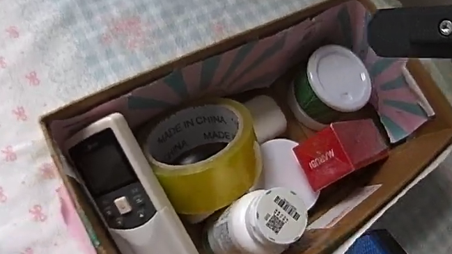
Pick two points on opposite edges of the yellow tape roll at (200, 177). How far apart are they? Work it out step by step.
True span ≈ 7.9 cm
Edges: (157, 179), (254, 133)
Span in pixels = √((254 - 157)² + (179 - 133)²) = 107 px
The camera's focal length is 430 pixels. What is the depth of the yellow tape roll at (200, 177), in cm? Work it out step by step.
Depth = focal length × true span / span in pixels = 430 × 7.9 / 107 = 31.7 cm
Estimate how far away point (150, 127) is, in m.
0.358
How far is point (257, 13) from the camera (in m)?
0.474
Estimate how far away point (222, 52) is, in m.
0.335
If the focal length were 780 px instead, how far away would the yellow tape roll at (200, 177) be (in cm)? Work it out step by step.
Depth = focal length × true span / span in pixels = 780 × 7.9 / 107 = 57.6 cm
